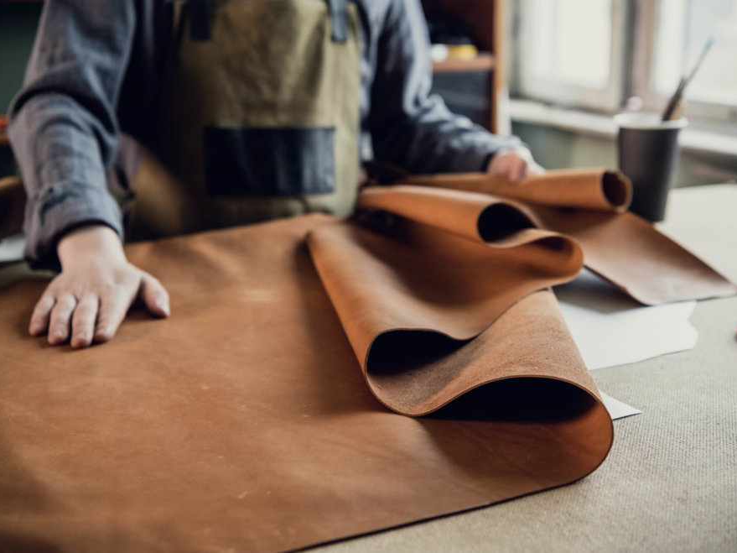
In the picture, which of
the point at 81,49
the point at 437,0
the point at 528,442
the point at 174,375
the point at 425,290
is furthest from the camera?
the point at 437,0

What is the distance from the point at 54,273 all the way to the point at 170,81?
41cm

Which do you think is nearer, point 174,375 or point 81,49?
point 174,375

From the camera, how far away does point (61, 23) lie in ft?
3.35

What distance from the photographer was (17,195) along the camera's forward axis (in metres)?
1.09

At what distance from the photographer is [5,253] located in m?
1.13

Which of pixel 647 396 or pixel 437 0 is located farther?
pixel 437 0

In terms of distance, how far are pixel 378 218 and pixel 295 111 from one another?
0.29 m

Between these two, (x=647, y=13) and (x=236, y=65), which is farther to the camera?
(x=647, y=13)

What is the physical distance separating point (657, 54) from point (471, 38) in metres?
0.72

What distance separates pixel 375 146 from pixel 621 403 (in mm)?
971

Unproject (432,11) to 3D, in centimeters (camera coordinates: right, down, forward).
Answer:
(24, -101, 263)

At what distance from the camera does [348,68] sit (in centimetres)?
127

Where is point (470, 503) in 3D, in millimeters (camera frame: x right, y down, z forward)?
(68, 150, 457)

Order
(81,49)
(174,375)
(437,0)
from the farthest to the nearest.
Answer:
(437,0)
(81,49)
(174,375)

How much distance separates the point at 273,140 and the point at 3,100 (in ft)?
5.80

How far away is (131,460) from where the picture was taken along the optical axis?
502 millimetres

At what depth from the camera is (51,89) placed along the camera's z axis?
101 cm

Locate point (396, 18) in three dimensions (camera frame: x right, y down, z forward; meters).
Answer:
(0.06, -0.51, 1.37)

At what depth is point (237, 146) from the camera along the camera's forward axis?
119 centimetres

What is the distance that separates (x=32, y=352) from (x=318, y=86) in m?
0.71

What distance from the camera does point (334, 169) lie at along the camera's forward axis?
4.14 feet

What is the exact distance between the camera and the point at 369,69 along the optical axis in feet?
4.49
